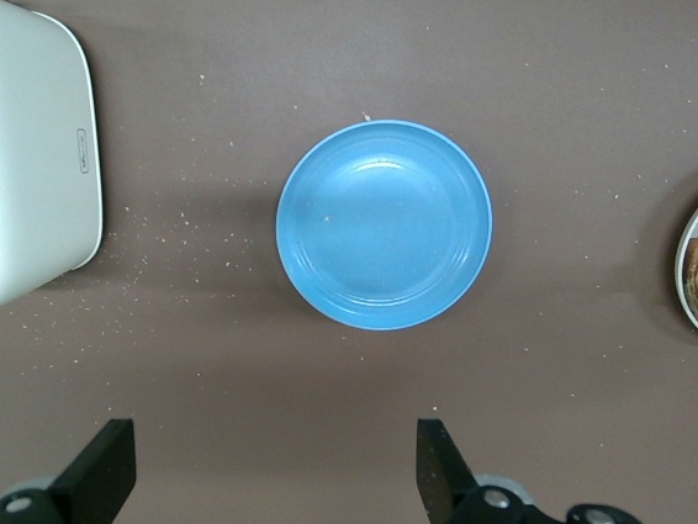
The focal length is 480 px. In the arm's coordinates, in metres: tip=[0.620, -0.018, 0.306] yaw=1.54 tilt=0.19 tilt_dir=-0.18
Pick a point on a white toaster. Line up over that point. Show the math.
White toaster: pixel (5, 208)
Spot straight below the gripper: (305, 228)
Gap right in the image ≈ -0.192 m
Gap up in the image ≈ 0.048 m
Image right, in the arm's axes = (cos(yaw), sin(yaw)) = (cos(1.54), sin(1.54)) = (0.031, 1.000)
Image up, in the arm's axes = (-sin(yaw), cos(yaw)) = (-1.000, 0.031)
Move = gap right * image right + gap up * image up = -0.192 * (0.031, 1.000) + 0.048 * (-1.000, 0.031) = (-0.054, -0.191) m
Target = tip + move = (0.620, -0.018) + (-0.054, -0.191) = (0.566, -0.209) m
Distance to move = sqrt((-0.054)^2 + (-0.191)^2) = 0.198 m
Lined up before the move (within 0.02 m)? 0.198 >= 0.02, so no
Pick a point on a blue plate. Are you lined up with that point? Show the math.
Blue plate: pixel (384, 217)
Spot straight below the gripper: (305, 228)
Gap right in the image ≈ 0.076 m
Gap up in the image ≈ 0.008 m
Image right, in the arm's axes = (cos(yaw), sin(yaw)) = (cos(1.54), sin(1.54)) = (0.031, 1.000)
Image up, in the arm's axes = (-sin(yaw), cos(yaw)) = (-1.000, 0.031)
Move = gap right * image right + gap up * image up = 0.076 * (0.031, 1.000) + 0.008 * (-1.000, 0.031) = (-0.006, 0.076) m
Target = tip + move = (0.620, -0.018) + (-0.006, 0.076) = (0.614, 0.058) m
Distance to move = sqrt((-0.006)^2 + 0.076^2) = 0.076 m
Lined up (within 0.02 m)? 0.076 >= 0.02, so no
